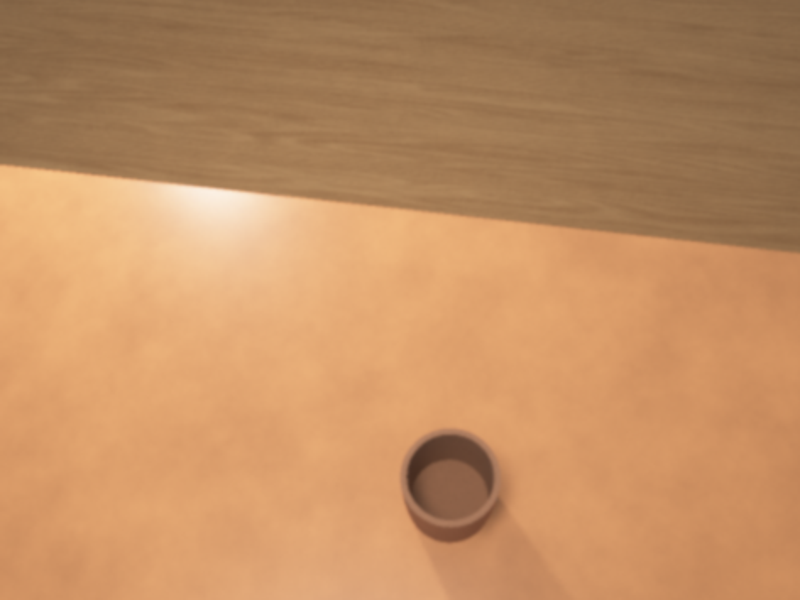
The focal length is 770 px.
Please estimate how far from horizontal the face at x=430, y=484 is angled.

0°.

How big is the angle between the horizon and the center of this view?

61°.

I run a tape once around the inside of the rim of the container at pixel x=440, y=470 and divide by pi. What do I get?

5.7 centimeters.

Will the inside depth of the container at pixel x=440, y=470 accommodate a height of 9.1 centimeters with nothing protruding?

No.

